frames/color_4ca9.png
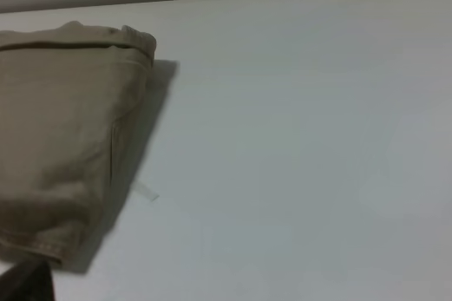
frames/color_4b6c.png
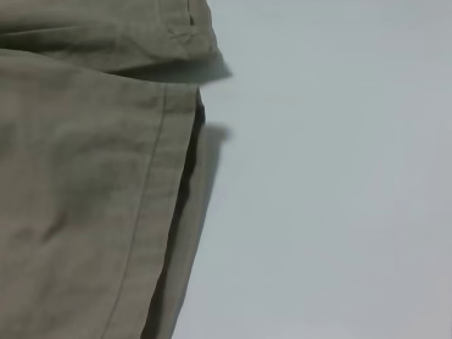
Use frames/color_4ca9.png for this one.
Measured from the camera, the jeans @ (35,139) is 465 mm away.
